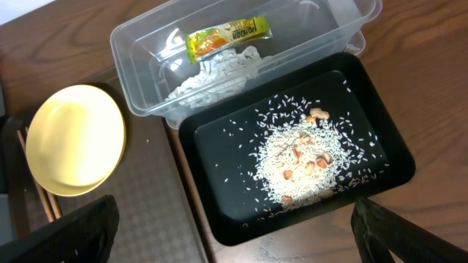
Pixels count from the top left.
### Is the gripper going to be short of the black tray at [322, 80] even after moving 60cm in the direction it points? Answer yes or no.
no

### Relative to my gripper, is the snack wrapper on the left or the right?
left

### tool tip to the yellow plate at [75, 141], distance please
[cm]
41.9cm

